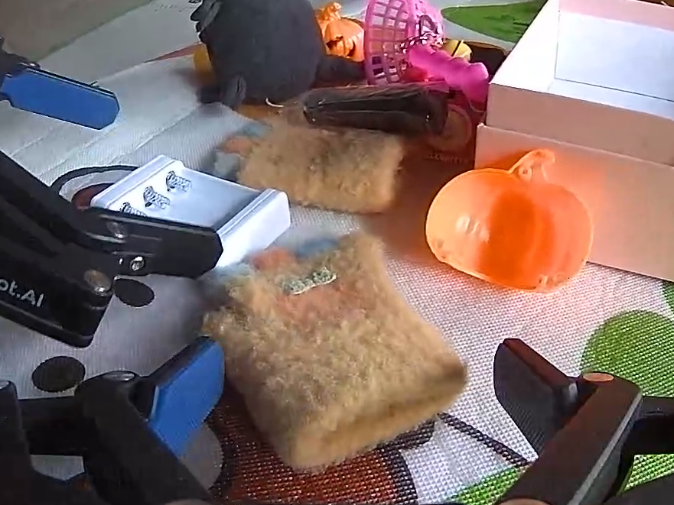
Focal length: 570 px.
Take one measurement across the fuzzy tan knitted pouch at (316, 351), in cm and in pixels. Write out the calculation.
Actual span: about 5.2 cm
Edge pixels: (241, 396), (405, 300)
Span in pixels = sqrt((405 - 241)^2 + (396 - 300)^2) = 190 px
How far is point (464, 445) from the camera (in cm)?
15.3
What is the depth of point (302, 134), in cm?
28.0
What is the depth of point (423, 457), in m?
0.150
